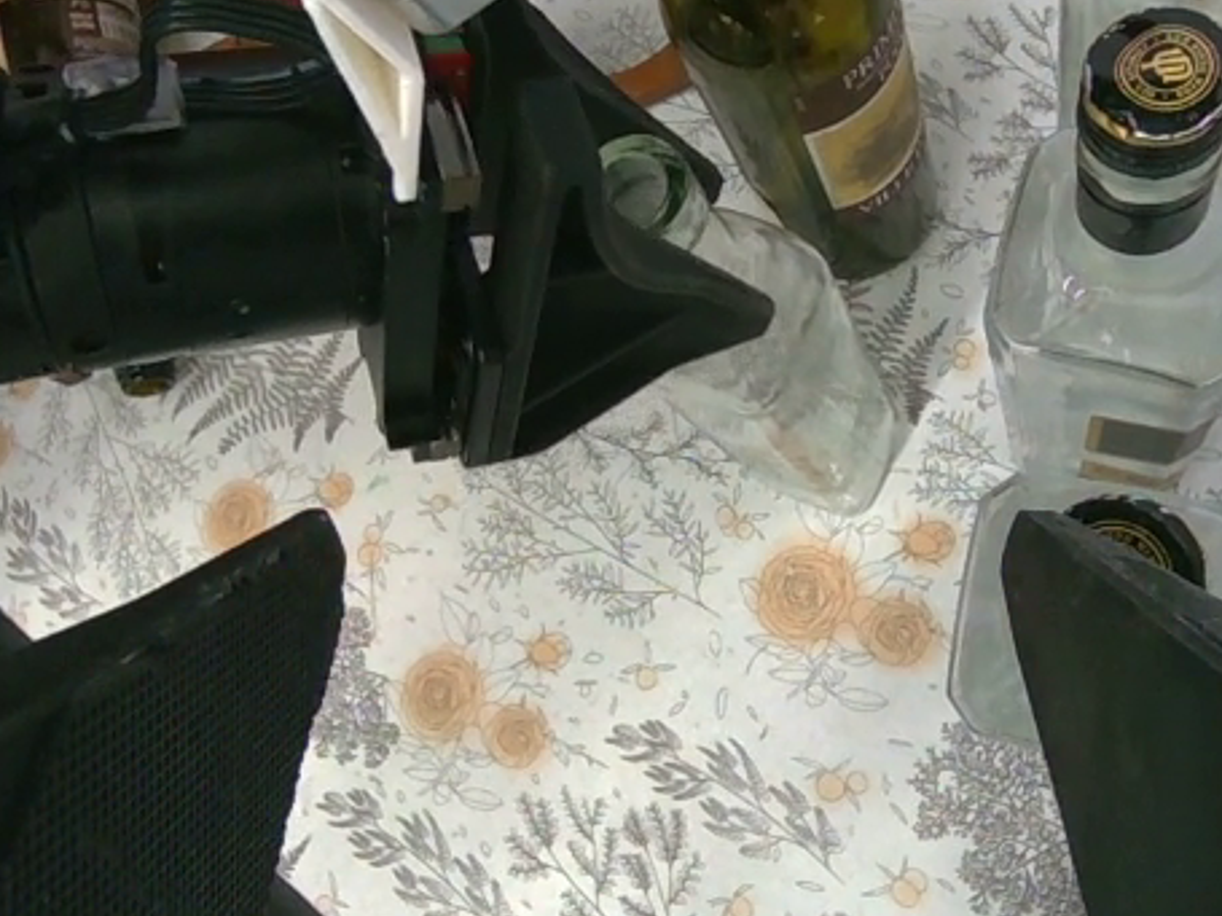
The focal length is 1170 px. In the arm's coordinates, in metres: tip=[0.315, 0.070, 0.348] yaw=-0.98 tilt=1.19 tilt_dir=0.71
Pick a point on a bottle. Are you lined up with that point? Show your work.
Bottle: at (780, 1)
Going straight down, the gripper lands at: (937, 680)
Offset right in the image ≈ -0.013 m
Offset up in the image ≈ 0.181 m
Image right, in the arm's axes = (cos(yaw), sin(yaw)) = (cos(-0.98), sin(-0.98)) = (0.557, -0.830)
Image up, in the arm's axes = (-sin(yaw), cos(yaw)) = (0.830, 0.557)
Move = offset right × image right + offset up × image up = -0.013 × (0.557, -0.830) + 0.181 × (0.830, 0.557) = (0.143, 0.112) m
Target = tip + move = (0.315, 0.070) + (0.143, 0.112) = (0.458, 0.182) m
Length of the move = √(0.143² + 0.112²) = 0.182 m
Lined up (within 0.02 m)? 0.182 ≥ 0.02, so no
